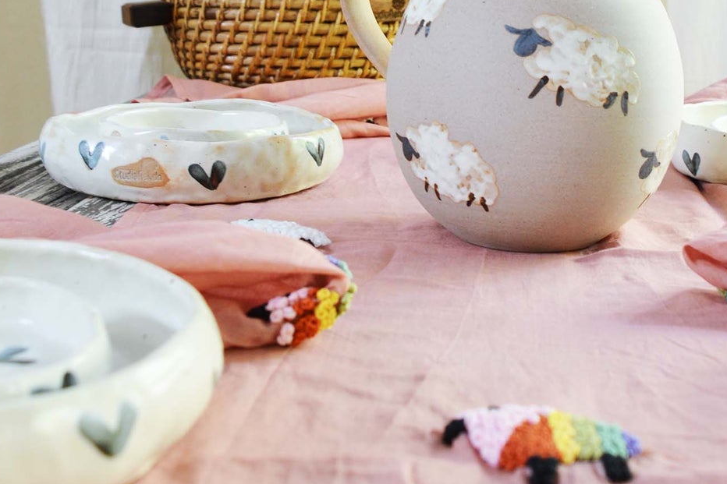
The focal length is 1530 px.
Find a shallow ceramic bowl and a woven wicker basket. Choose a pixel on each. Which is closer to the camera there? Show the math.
Shallow ceramic bowl: at (193, 149), depth ≈ 85.6 cm
Woven wicker basket: at (269, 13), depth ≈ 128.0 cm
Comparison: 85.6 < 128.0
Answer: shallow ceramic bowl
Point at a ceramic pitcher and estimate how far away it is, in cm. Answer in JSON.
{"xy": [525, 68], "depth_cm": 73.7}
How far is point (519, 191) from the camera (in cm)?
74.7
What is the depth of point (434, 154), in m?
0.759
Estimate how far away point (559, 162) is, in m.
0.740
